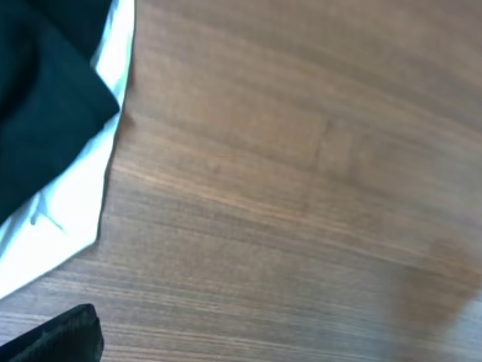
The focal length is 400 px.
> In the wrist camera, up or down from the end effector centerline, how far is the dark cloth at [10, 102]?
According to the wrist camera, the dark cloth at [10, 102] sits relative to the claw's center line at 1.6cm up.
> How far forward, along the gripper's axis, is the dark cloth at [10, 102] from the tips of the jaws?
Along the tool axis, the dark cloth at [10, 102] sits beyond the tool tip by 14.6cm.
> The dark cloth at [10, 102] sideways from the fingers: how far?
The side offset from the fingertips to the dark cloth at [10, 102] works out to 15.9cm to the left.
